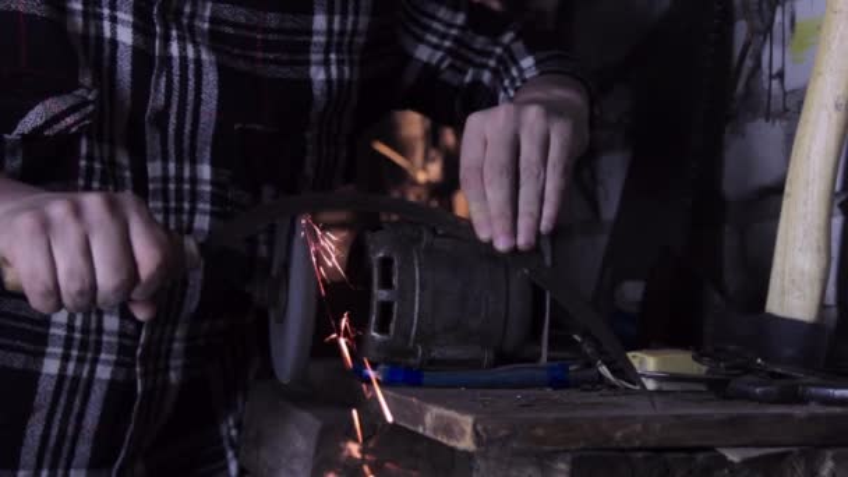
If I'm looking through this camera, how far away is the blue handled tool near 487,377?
I'd estimate 122.5 centimetres.

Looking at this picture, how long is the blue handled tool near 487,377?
About 18.0 centimetres.

